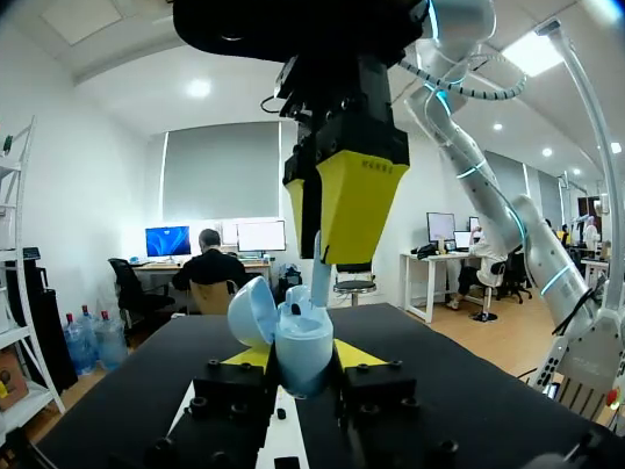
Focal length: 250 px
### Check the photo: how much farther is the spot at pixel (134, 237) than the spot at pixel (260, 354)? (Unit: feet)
~7.5 feet

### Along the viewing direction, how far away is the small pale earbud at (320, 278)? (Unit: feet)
~0.3 feet

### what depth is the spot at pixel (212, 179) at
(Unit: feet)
~9.1 feet

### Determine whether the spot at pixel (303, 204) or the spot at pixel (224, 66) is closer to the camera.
the spot at pixel (303, 204)

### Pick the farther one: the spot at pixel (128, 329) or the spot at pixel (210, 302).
the spot at pixel (128, 329)

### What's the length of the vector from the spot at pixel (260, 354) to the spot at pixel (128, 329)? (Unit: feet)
~9.2 feet

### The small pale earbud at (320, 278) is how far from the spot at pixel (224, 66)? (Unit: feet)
~7.5 feet

